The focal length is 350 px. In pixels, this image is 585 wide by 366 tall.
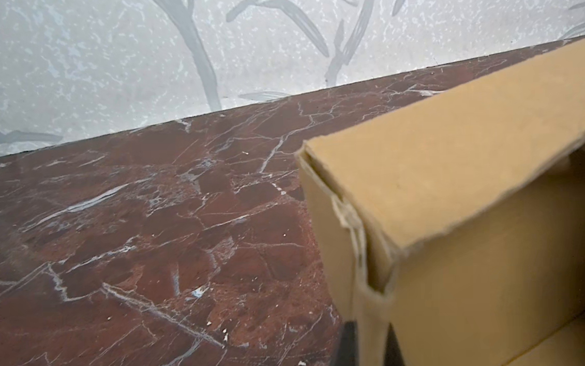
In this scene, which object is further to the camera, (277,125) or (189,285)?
(277,125)

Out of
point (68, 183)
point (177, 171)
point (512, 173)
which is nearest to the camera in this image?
point (512, 173)

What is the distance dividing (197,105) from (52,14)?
21.9cm

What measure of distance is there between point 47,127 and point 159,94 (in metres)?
0.176

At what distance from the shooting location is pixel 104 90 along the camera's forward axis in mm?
629

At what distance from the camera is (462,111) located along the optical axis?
0.292 feet

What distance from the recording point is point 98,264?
372 millimetres

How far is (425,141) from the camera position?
3.23 inches

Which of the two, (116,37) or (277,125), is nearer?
(277,125)

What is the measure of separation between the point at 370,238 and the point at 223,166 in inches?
16.06

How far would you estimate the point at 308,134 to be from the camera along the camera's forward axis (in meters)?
0.475

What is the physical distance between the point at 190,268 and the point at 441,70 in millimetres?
475

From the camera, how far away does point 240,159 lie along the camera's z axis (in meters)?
0.465

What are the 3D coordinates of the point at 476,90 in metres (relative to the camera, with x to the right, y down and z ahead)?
(0.057, -0.027, 0.097)

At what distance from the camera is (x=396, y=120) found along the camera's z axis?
9.5cm

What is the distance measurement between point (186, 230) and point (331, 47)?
0.384 metres

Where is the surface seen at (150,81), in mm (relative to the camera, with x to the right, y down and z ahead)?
(-222, -159, 624)

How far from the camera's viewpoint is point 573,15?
567mm

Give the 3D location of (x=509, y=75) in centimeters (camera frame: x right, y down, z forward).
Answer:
(7.1, -3.3, 10.0)

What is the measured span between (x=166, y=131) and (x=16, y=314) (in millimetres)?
296

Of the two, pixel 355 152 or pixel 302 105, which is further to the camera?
pixel 302 105

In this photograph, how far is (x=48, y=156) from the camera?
60.2 centimetres

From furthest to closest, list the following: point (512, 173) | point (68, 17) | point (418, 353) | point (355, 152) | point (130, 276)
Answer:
point (68, 17) → point (130, 276) → point (418, 353) → point (355, 152) → point (512, 173)
